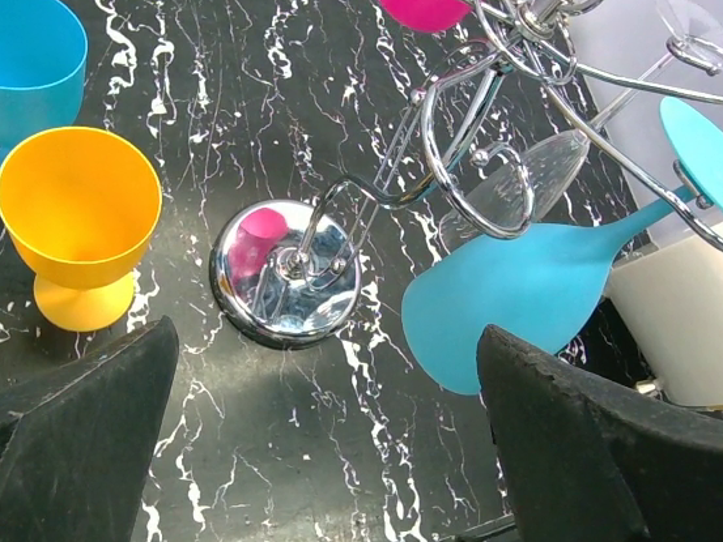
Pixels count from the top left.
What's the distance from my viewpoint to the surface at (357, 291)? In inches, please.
The camera is 19.6 in from the surface at (357, 291).

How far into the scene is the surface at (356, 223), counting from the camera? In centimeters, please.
53.2 cm.

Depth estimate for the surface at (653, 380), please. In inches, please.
About 24.7 in.

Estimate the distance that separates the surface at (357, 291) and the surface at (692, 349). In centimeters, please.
The distance is about 34.7 cm.

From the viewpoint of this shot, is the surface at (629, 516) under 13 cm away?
Yes.

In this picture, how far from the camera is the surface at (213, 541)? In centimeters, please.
Estimated at 38.4 cm.

